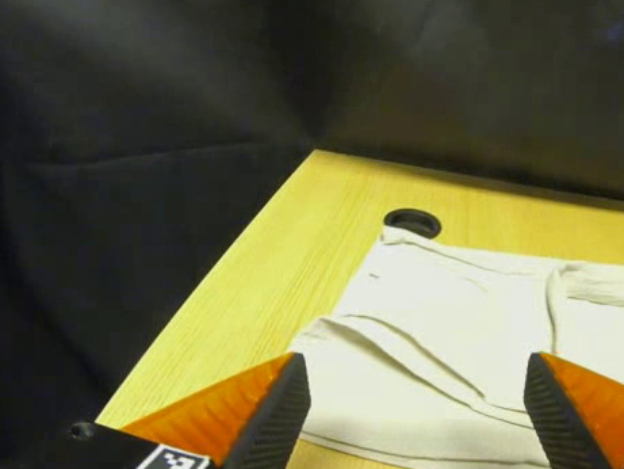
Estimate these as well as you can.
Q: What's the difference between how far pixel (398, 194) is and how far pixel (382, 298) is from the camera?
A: roughly 13.5 centimeters
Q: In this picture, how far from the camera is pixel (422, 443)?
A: roughly 21.1 centimeters
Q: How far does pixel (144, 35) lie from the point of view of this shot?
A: roughly 38.4 centimeters
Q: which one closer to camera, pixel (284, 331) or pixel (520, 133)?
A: pixel (284, 331)
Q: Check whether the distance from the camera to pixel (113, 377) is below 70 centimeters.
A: yes
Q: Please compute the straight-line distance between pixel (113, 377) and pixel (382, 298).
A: roughly 43.9 centimeters
